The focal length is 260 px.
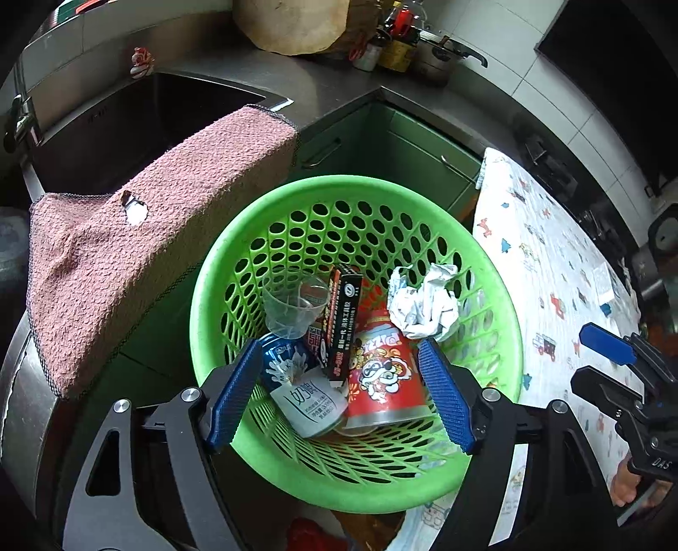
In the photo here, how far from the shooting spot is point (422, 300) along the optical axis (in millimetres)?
232

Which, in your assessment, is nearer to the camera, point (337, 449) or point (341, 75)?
point (337, 449)

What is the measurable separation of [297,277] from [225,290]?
14.2 centimetres

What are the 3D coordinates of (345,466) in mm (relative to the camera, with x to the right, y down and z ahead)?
(3, 147, 160)

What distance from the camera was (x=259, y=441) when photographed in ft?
0.379

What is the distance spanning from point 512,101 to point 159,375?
51.39 inches

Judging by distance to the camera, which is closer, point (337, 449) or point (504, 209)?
point (337, 449)

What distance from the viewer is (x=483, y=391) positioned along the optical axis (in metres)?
0.072

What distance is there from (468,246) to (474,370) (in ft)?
0.410

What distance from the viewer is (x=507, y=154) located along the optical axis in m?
0.543

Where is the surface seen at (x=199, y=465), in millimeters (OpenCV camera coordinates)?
(-35, 47, 44)

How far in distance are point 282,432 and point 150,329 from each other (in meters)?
0.161

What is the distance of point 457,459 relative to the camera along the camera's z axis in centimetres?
14.2

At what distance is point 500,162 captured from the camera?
1.473ft

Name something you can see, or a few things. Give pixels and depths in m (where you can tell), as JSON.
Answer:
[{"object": "green perforated basket", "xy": [356, 191], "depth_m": 0.236}, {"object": "black box", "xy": [344, 314], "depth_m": 0.224}, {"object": "printed white cloth", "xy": [551, 288], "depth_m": 0.279}, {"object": "clear plastic cup", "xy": [293, 303]}, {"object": "pink towel", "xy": [140, 263], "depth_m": 0.160}, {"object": "red paper cup", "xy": [384, 373], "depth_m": 0.218}]

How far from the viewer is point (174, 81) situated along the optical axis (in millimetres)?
332

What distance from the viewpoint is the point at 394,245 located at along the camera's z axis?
11.35 inches

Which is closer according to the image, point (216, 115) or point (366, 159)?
point (216, 115)
